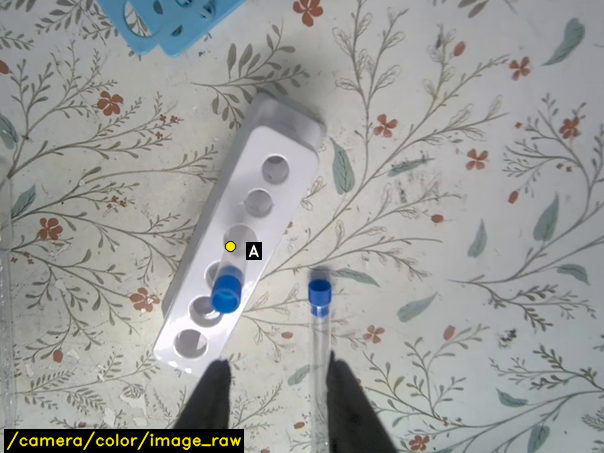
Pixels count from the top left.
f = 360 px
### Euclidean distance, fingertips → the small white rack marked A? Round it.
About 9 cm from the small white rack marked A.

